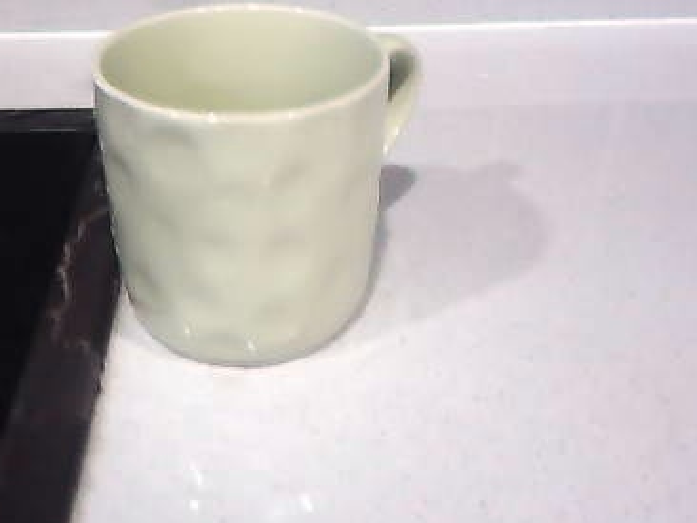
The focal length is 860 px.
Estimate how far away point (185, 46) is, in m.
0.310
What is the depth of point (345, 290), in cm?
28.5
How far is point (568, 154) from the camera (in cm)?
39.2
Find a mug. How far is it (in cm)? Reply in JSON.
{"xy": [250, 118], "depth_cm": 23.4}
